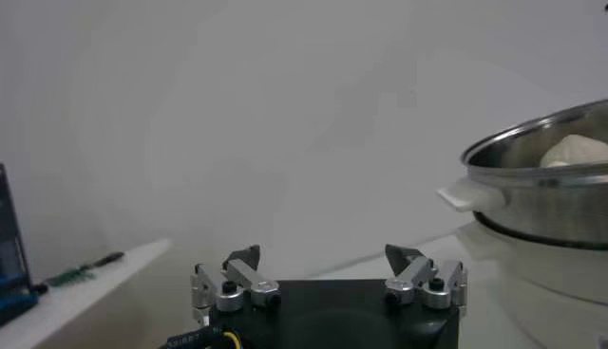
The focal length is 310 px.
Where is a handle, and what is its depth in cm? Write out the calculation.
Location: (467, 195)
Edges: (439, 194), (503, 194)
Size in the image = 503 - 439 = 64 px
Physical size ≈ 7.2 cm
Distance = focal length × physical size / size in the image = 310 × 7.2 / 64 = 34.9 cm
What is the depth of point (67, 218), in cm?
75.8
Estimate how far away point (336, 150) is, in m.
0.680
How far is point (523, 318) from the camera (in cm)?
35.3
